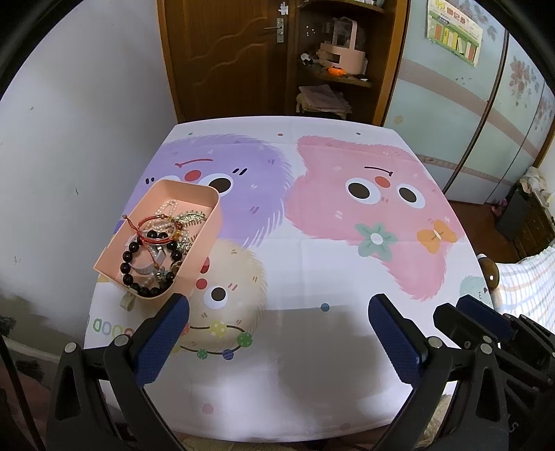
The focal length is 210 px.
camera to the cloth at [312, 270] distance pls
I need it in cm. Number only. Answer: 26.6
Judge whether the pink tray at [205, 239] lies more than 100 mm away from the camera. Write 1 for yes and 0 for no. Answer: 1
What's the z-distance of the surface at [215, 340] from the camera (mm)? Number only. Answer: 212
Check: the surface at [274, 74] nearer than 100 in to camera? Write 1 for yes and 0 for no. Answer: 1
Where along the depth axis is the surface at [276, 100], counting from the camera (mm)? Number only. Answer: 1349
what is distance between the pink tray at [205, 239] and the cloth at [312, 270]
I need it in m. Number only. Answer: 0.140
